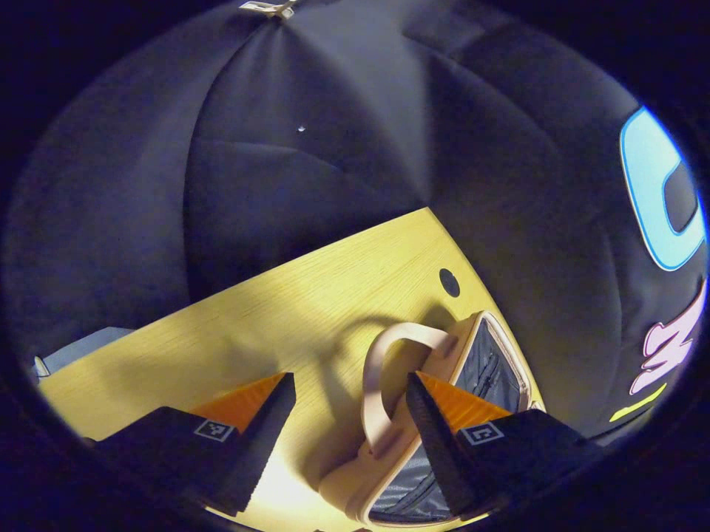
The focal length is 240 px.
What distance separates the spot at pixel (504, 129) from the camera? (Unit: centimetres) Tell me briefly.
Measured from the camera, the spot at pixel (504, 129) is 24.5 cm away.

Estimate the distance that separates the spot at pixel (239, 295) and the spot at pixel (513, 299). (Unit: centimetres) Tell me briefly.
The spot at pixel (239, 295) and the spot at pixel (513, 299) are 48.8 cm apart.

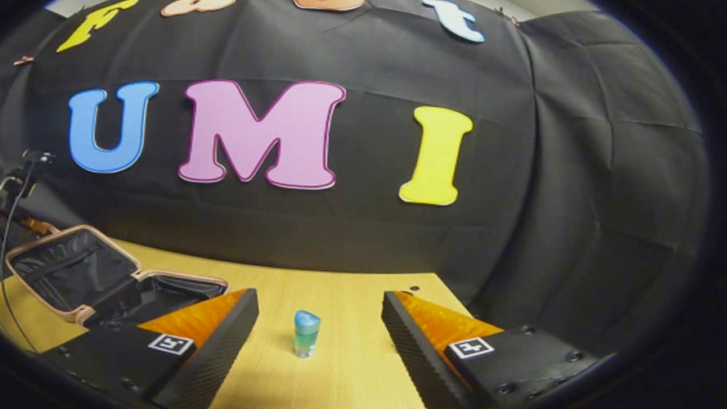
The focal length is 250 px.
What distance separates the spot at pixel (148, 207) from the camera? (Unit: centimetres) Tell me briefly.
Measured from the camera, the spot at pixel (148, 207) is 48.6 cm away.

Estimate the distance that separates the spot at pixel (118, 164) and the spot at pixel (298, 205). (Unit: centimetres) Tell me briefly.
The spot at pixel (118, 164) and the spot at pixel (298, 205) are 55.2 cm apart.

